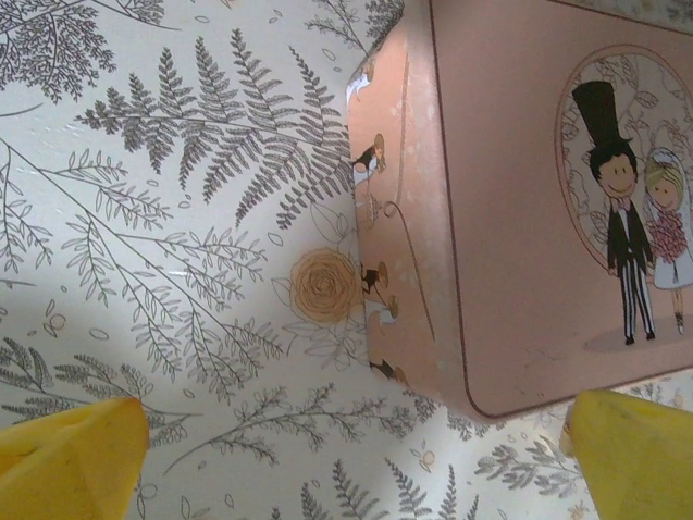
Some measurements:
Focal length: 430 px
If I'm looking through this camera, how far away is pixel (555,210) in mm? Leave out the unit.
178
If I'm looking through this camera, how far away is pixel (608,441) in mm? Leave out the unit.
80
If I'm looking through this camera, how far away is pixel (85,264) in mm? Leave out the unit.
186
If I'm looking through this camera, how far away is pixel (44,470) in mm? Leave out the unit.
66
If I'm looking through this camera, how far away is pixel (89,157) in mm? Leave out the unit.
190
